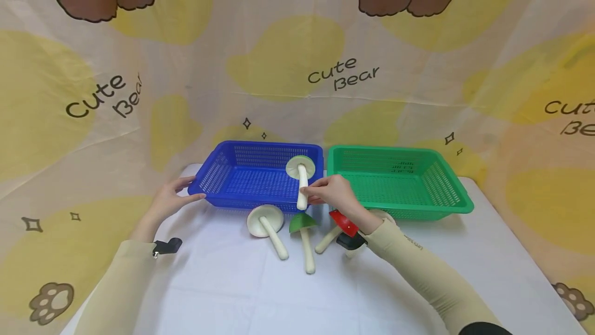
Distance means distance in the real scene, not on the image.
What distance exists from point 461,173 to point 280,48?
703 mm

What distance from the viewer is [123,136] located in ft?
1.649

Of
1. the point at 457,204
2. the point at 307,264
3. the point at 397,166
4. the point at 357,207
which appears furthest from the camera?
the point at 397,166

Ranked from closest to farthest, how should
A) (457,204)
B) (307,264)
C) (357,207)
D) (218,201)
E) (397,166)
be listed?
1. (357,207)
2. (307,264)
3. (457,204)
4. (218,201)
5. (397,166)

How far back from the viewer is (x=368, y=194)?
27.56 inches

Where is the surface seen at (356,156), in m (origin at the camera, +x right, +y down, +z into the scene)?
(0.187, -0.040, 0.733)

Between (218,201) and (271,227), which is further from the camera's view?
(218,201)

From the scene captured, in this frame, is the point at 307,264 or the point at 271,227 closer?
the point at 307,264

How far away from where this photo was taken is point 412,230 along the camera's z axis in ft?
2.094

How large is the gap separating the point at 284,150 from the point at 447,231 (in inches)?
21.97

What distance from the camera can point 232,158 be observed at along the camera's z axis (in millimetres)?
769

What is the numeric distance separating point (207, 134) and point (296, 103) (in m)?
0.321

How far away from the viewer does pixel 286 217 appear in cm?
60.9

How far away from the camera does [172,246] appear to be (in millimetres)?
472

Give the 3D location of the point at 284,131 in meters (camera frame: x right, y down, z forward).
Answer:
(-0.054, -0.128, 0.720)

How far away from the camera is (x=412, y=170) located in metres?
0.751

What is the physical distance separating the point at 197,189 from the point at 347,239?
409mm

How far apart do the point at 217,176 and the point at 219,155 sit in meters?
0.081

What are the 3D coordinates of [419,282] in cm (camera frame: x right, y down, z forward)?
(19.1, 20.6, 35.1)

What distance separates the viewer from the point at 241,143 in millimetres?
745

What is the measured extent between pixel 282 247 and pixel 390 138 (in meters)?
0.492

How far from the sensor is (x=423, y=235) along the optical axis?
63.6cm
